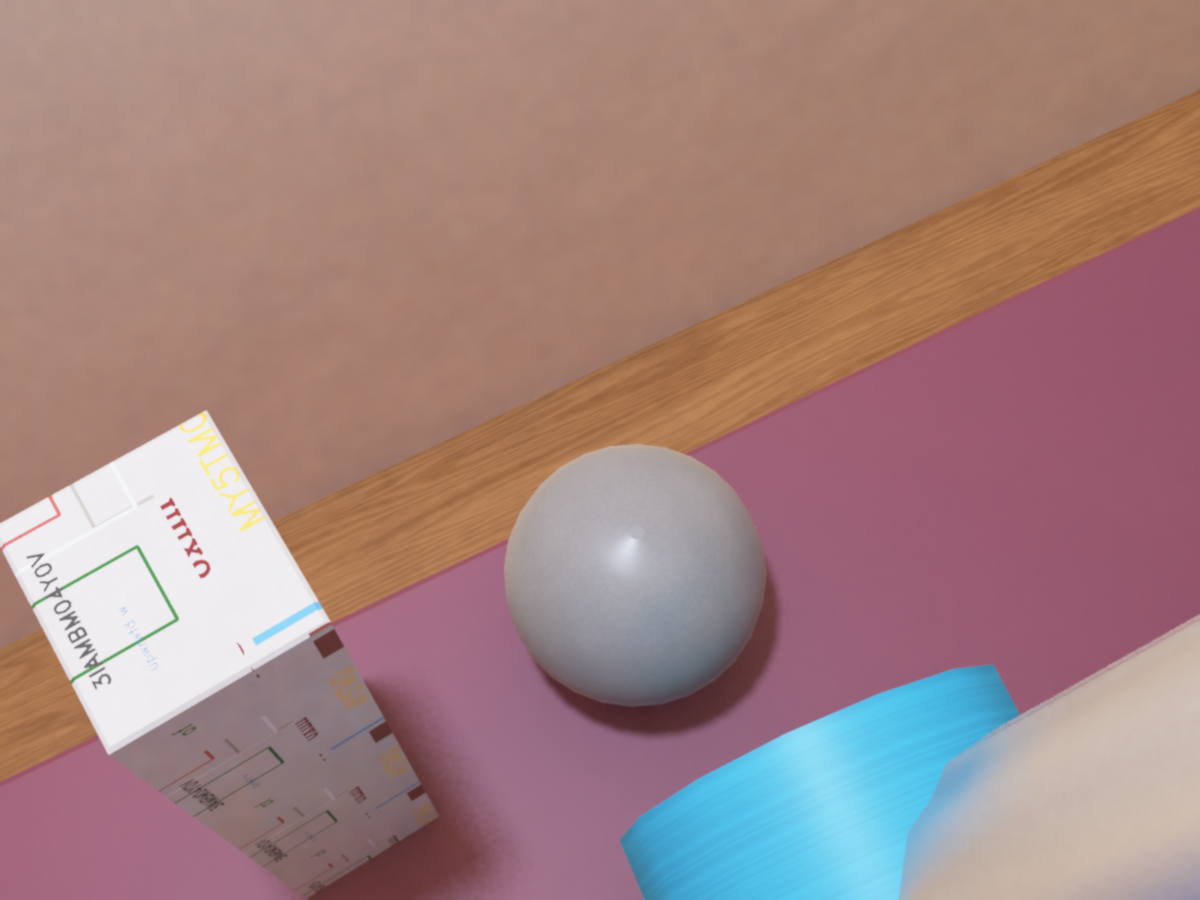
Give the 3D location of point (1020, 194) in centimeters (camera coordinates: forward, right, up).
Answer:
(133.1, 33.3, 20.2)

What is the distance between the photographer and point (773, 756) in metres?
0.307

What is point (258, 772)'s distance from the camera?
31.4 centimetres

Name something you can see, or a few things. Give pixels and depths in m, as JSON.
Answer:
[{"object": "box", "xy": [214, 659], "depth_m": 0.266}]

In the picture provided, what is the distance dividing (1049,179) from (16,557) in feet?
3.865

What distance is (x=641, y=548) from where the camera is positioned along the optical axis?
15.66 inches

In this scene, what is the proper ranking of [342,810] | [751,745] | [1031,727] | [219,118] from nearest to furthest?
[1031,727], [342,810], [751,745], [219,118]

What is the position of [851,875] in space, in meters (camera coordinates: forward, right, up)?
(0.298, 0.045, -0.075)

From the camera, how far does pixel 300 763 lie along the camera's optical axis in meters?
0.325

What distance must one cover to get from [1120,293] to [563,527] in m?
0.197

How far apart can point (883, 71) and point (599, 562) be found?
2.458 feet

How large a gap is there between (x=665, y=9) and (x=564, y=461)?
0.435 m

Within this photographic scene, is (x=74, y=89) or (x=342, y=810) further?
(x=74, y=89)

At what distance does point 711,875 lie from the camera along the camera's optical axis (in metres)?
0.311

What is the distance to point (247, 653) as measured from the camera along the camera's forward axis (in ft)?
0.873

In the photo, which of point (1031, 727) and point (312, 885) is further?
point (312, 885)

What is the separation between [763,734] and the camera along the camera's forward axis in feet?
1.471

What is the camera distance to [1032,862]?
0.902 ft
